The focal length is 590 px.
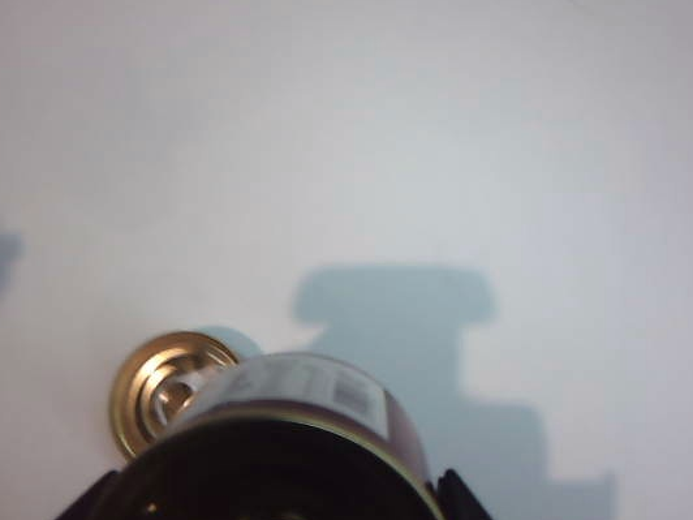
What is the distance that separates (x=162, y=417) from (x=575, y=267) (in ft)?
0.62

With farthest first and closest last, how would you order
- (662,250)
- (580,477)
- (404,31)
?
1. (404,31)
2. (662,250)
3. (580,477)

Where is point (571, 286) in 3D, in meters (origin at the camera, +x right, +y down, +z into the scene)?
(0.101, 0.012, 0.269)

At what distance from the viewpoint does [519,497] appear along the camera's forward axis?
0.810 feet

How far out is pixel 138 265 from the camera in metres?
0.28

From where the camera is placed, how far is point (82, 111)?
303 millimetres

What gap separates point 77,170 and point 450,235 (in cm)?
18.6

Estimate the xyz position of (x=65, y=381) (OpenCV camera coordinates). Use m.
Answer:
(-0.127, 0.055, 0.267)

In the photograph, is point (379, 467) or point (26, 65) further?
point (26, 65)

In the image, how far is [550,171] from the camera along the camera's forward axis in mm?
283

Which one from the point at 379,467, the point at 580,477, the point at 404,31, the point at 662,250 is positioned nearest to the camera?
the point at 379,467

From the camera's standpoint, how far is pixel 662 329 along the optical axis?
262mm

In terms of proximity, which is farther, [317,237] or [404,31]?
[404,31]

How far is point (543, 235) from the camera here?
0.904 ft

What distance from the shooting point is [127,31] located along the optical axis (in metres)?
0.31

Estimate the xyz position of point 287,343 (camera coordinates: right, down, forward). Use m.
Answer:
(-0.027, 0.038, 0.267)

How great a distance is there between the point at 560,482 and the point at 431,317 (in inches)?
3.39

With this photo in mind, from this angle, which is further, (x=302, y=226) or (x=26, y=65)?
(x=26, y=65)

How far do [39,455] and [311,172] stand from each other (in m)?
0.18

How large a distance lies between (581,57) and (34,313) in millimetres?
291

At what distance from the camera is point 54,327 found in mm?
274

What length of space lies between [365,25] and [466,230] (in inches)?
4.77

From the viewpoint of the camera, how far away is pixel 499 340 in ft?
0.87
